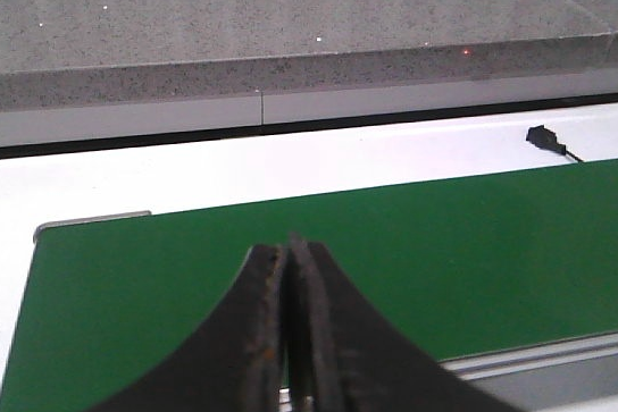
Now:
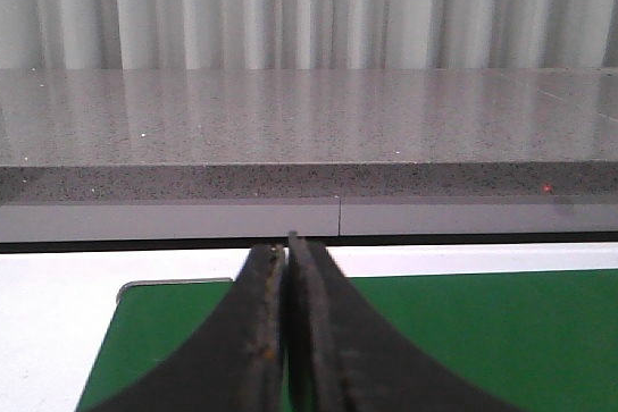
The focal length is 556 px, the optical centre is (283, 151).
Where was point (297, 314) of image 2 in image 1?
on the gripper
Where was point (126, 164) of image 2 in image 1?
[25, 70]
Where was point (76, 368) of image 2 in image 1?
[6, 299]
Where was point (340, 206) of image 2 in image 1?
[261, 97]
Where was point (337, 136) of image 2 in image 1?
[257, 18]
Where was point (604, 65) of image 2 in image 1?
out of view
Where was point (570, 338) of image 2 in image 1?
[465, 255]
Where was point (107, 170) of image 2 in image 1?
[4, 79]
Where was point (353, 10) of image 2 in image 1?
out of view
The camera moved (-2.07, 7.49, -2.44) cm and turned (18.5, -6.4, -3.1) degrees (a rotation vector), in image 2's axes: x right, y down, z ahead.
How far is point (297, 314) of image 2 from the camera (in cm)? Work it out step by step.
Same point in image 1: it moves with the camera, so can't triangulate
Depth ≈ 10.6 cm
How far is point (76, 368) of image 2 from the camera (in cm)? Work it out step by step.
Same point in image 1: (6, 299)
Lens distortion: small
Corrected for the turn = (6, 299) rotated by (-18.5, 6.4, 3.1) degrees = (33, 487)
Parallax in y = 487 - 368 = 119 px
Pixels from centre = 487 - 151 = 336 px
Depth = (focal length * move down - pixels from centre * move ahead) / parallax = (556 * 7.49 - 336 * (-2.44)) / 119 = (4164.44 - (-819.84)) / 119 = 4984.28 / 119 = 41.9 cm
